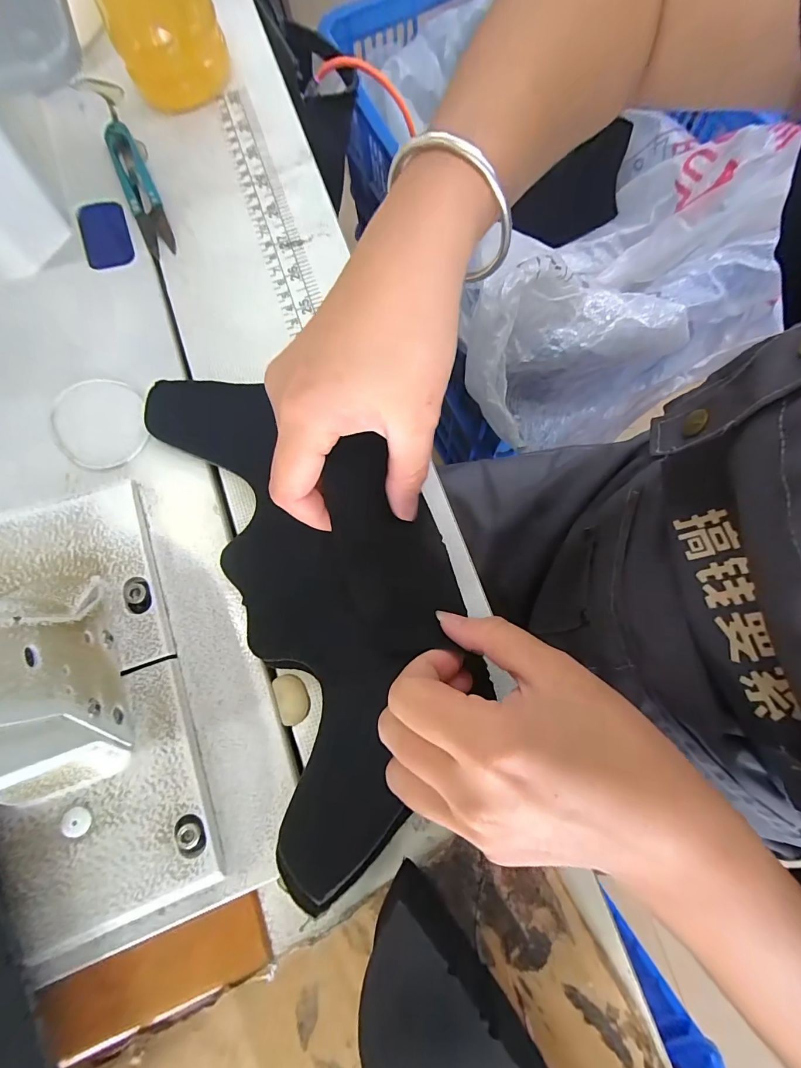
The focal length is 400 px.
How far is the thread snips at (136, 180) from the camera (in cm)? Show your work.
Endpoints: (117, 118), (173, 253)
Real size ≈ 9.6 cm
Apparent size = √((173 - 117)² + (253 - 118)²) = 146 px
Depth = focal length · real size / apparent size = 400 · 9.6 / 146 = 26.3 cm
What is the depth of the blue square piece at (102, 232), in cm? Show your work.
Endpoints: (97, 202), (114, 268)
Real size ≈ 4.4 cm
Apparent size = √((114 - 97)² + (268 - 202)²) = 68 px
Depth = focal length · real size / apparent size = 400 · 4.4 / 68 = 25.9 cm
